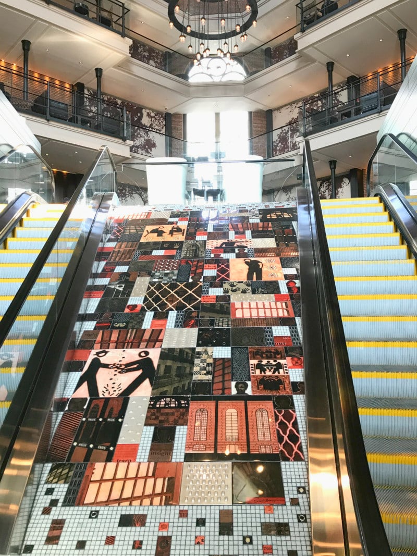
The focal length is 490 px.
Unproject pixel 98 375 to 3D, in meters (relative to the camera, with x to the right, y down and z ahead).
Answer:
(-0.75, 0.67, 3.32)

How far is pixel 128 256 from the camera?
5078 millimetres

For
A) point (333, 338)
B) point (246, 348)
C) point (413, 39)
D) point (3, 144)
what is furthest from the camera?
point (413, 39)

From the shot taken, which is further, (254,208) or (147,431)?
(254,208)

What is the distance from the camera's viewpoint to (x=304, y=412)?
288cm

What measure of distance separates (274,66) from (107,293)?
13095mm

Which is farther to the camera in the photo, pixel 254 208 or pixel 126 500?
pixel 254 208

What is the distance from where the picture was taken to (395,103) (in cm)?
613

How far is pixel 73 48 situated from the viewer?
13.2m

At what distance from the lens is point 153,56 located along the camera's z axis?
17.1 meters

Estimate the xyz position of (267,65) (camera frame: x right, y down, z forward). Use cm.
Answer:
(196, -705, 1617)

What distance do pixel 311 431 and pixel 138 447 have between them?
0.96 m

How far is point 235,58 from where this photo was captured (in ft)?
56.0

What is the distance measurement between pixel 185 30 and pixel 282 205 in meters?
6.55

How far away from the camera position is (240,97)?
16953 mm

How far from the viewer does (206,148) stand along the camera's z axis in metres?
16.7

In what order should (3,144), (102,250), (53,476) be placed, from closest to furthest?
(53,476) < (102,250) < (3,144)

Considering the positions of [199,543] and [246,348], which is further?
[246,348]

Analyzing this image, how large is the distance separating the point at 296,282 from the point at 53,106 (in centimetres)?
1049

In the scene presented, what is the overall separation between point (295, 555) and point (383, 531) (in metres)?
0.86

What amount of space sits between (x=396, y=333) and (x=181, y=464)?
5.81 feet

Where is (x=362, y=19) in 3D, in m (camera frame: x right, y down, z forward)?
(3.68, -6.19, 11.66)

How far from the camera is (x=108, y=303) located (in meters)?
4.20
